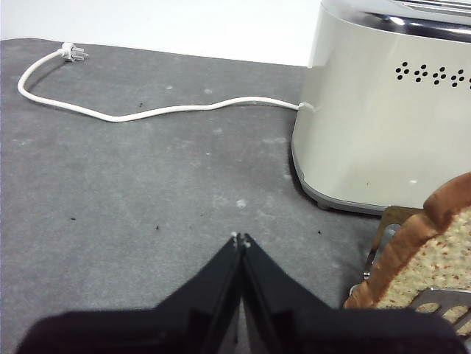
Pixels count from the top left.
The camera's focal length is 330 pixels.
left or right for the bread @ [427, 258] Right
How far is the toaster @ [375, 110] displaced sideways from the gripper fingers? 10.3 cm to the right
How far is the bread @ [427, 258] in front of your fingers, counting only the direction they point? 3.2 cm
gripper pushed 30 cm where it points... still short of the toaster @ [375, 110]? No
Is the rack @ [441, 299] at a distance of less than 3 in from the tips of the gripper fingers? No
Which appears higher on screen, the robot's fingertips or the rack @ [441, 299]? The robot's fingertips
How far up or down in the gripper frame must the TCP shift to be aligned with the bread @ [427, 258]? 2.8 cm down
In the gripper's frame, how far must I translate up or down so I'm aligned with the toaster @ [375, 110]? 2.9 cm up
